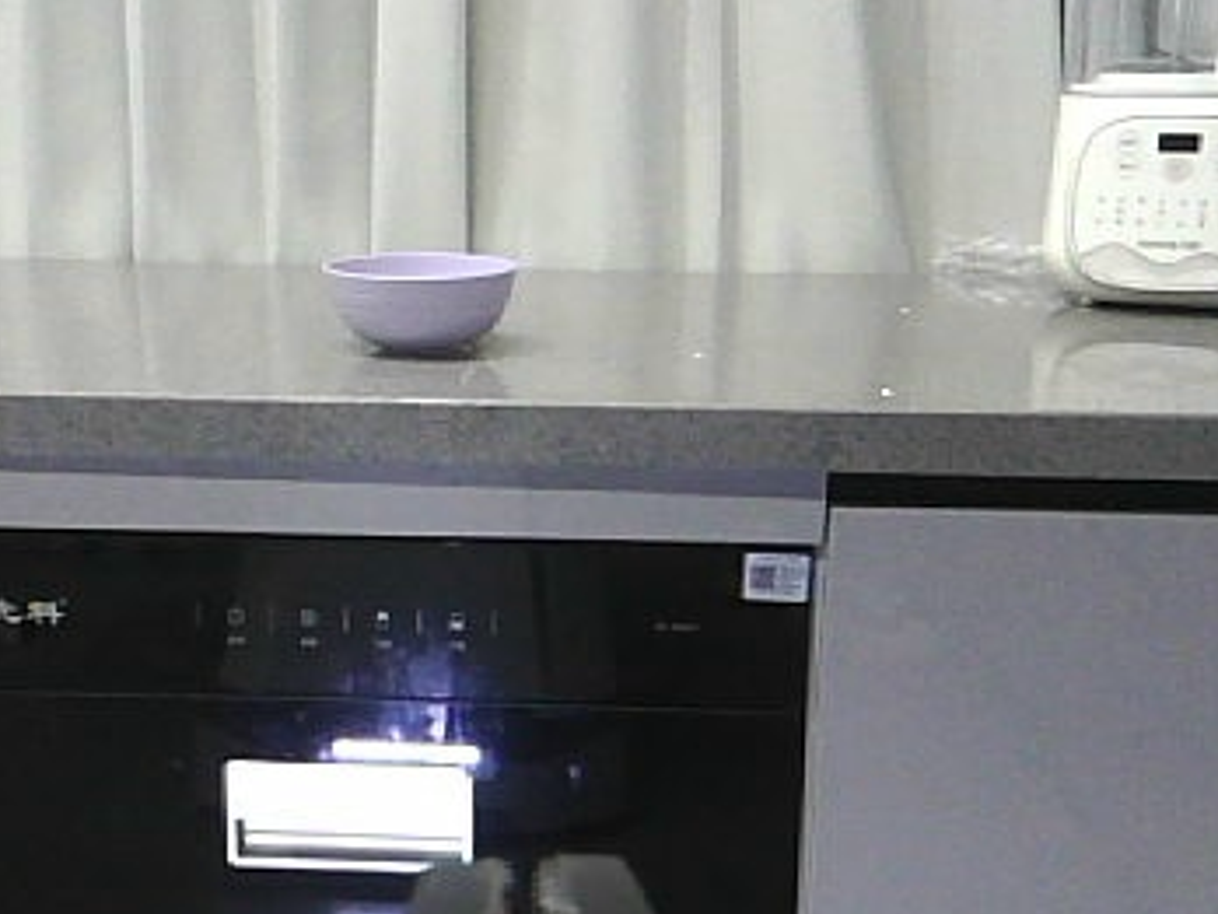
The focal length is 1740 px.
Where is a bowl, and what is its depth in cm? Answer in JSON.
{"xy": [411, 302], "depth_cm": 113.9}
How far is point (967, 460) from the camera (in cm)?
102.4
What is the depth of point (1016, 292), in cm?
149.2
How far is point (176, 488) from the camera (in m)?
1.078
